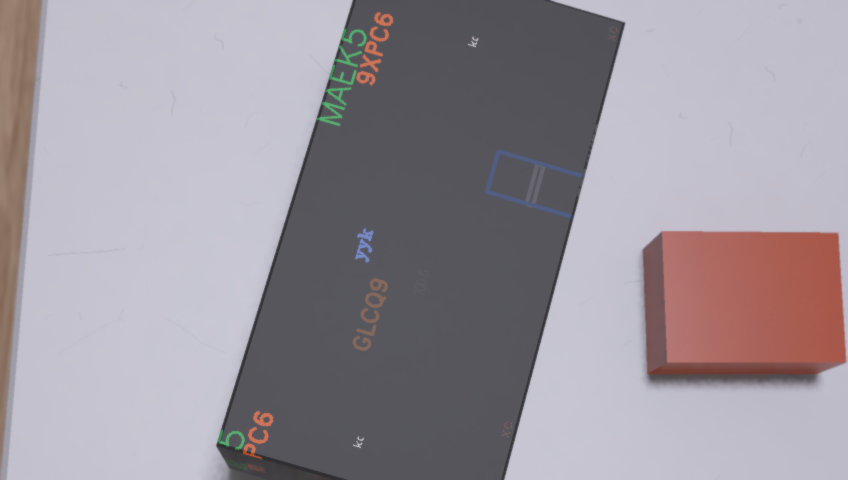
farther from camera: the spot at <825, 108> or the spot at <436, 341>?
spot at <825, 108>
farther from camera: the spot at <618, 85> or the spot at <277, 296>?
spot at <618, 85>
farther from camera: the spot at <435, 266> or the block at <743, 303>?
block at <743, 303>
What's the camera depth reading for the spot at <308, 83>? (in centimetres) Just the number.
45.3
